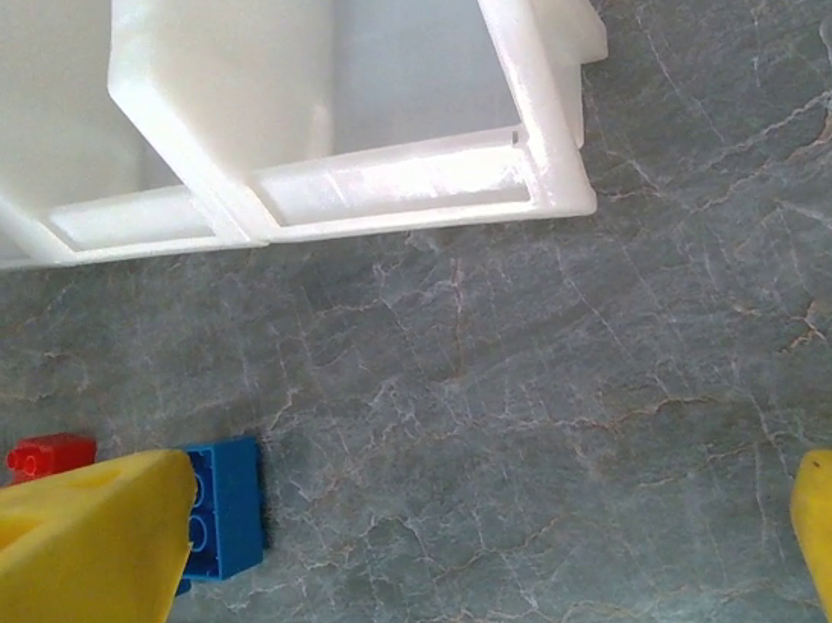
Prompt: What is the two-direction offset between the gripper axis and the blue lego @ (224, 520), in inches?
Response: 3.9 inches to the left, 4.4 inches down

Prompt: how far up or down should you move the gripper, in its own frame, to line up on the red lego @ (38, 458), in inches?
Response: 5.2 inches down

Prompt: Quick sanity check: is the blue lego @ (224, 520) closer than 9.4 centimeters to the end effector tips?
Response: no

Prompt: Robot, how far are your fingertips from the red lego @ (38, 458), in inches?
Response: 11.1 inches

